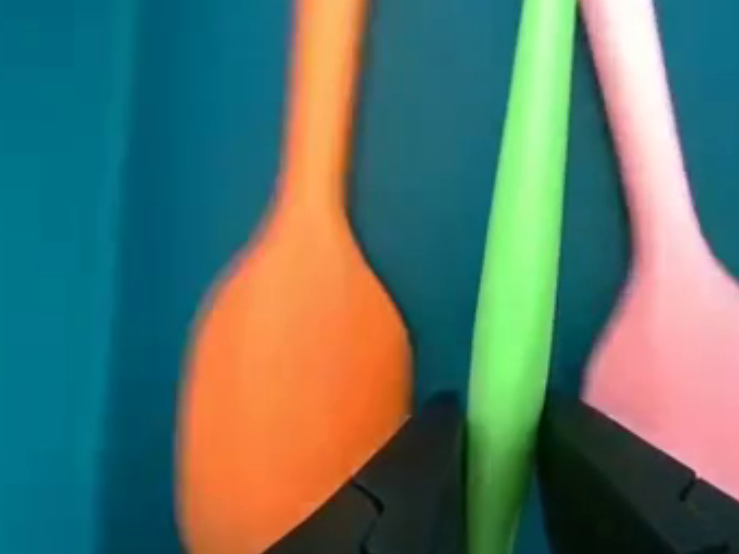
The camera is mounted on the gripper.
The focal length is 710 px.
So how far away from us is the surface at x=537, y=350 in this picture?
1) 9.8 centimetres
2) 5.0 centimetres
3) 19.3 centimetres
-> 1
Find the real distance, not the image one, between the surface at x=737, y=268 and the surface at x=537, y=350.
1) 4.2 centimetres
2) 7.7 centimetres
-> 1
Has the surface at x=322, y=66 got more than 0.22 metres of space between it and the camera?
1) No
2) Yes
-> 1
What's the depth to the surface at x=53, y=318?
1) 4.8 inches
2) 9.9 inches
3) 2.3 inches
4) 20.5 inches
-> 1
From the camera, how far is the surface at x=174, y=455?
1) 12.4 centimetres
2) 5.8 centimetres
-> 1
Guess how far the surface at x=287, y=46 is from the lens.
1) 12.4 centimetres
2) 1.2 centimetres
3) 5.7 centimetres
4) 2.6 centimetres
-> 1
